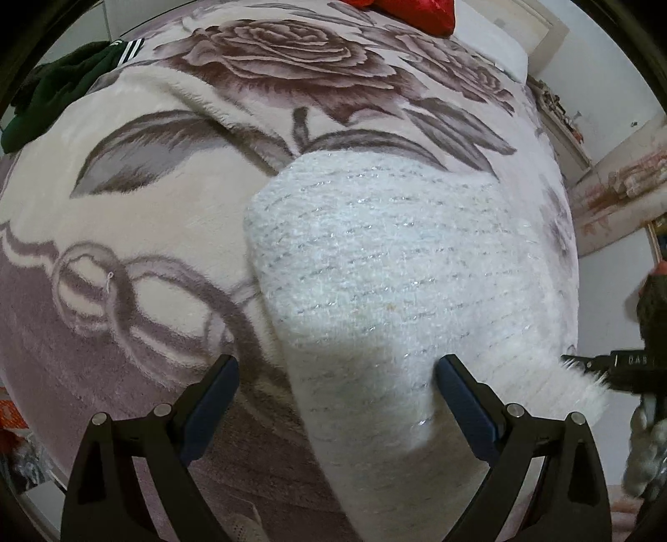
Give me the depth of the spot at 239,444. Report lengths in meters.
0.169
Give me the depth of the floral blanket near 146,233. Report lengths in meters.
0.189
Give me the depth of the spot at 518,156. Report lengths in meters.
0.374
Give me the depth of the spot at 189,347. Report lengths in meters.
0.179
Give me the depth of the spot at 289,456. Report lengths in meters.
0.175
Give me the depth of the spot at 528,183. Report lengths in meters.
0.349
